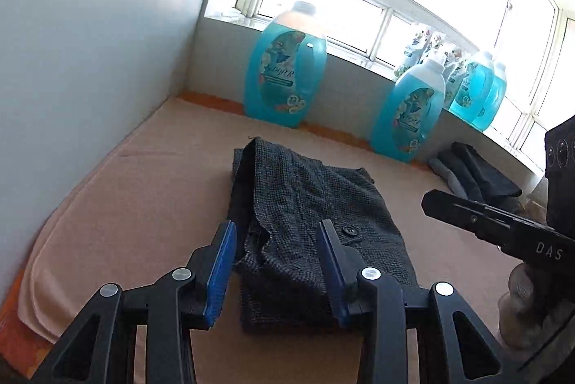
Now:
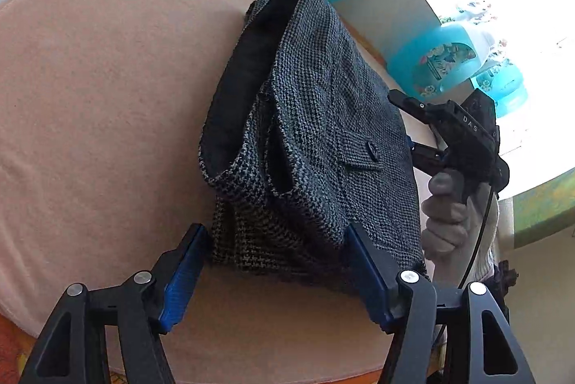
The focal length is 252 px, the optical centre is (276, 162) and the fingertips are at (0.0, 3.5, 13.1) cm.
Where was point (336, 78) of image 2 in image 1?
[301, 199]
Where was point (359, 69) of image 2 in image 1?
[321, 179]
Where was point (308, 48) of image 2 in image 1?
[272, 191]
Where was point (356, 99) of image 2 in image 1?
[323, 203]
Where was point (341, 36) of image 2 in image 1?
[296, 167]
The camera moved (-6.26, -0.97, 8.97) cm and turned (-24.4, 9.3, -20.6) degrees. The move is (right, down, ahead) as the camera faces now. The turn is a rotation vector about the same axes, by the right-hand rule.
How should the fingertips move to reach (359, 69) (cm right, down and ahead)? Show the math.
Same point in image 1: (321, 179)
Lens distortion: too large to triangulate
Depth by eye ~ 20.5 cm
Right of the camera ~ 7.5 cm
Down from the camera ~ -8.3 cm
Offset = (right, down, depth) - fingertips = (7.5, -8.3, 20.5) - (0.0, 3.5, 13.1) = (7.5, -11.8, 7.4) cm
Between the fingers? no
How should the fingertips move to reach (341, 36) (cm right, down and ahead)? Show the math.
Same point in image 1: (296, 167)
Lens distortion: too large to triangulate
Depth by eye ~ 19.0 cm
Right of the camera ~ 5.6 cm
Down from the camera ~ -10.7 cm
Offset = (right, down, depth) - fingertips = (5.6, -10.7, 19.0) - (0.0, 3.5, 13.1) = (5.6, -14.2, 5.9) cm
Between the fingers? no
